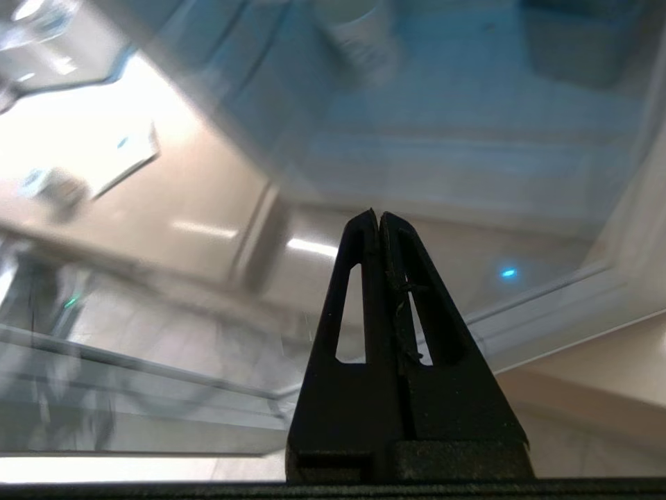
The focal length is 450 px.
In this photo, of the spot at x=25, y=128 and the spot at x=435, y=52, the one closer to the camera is the spot at x=435, y=52.
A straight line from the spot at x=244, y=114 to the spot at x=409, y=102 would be 7 inches long.
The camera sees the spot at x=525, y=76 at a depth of 16 inches.
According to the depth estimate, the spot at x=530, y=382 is 14 inches from the camera.
